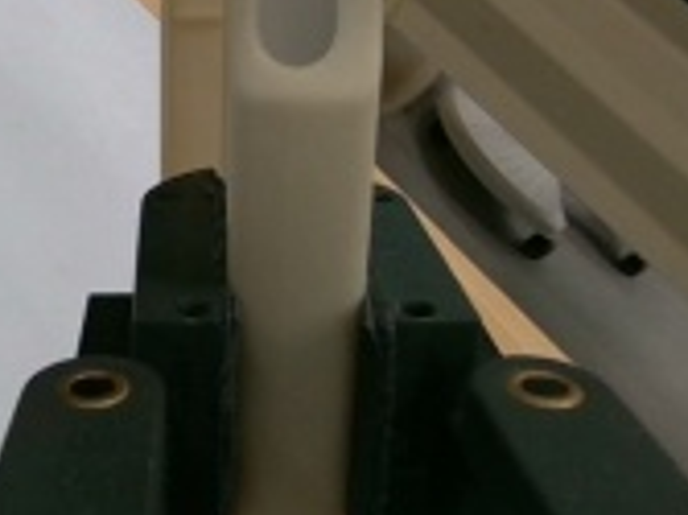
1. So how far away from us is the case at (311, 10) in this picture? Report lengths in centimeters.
7.1
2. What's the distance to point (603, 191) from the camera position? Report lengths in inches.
57.2
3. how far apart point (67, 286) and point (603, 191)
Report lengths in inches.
49.9
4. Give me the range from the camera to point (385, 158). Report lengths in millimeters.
1927
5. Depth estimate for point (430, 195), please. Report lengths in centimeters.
193.6
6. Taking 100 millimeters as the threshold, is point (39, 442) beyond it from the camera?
no
